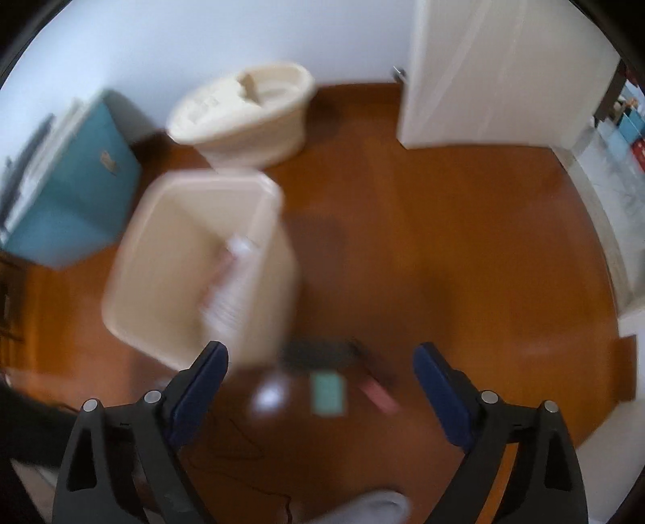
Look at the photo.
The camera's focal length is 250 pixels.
> Range to the point at (323, 71)? In cm, please. Tell me briefly.
The point at (323, 71) sits about 56.3 cm away.
> Would you say the bin near (170, 241) sits under 50 cm away from the camera? If something is missing from the image, reply "none".
yes
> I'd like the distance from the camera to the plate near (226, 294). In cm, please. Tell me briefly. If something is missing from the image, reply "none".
none
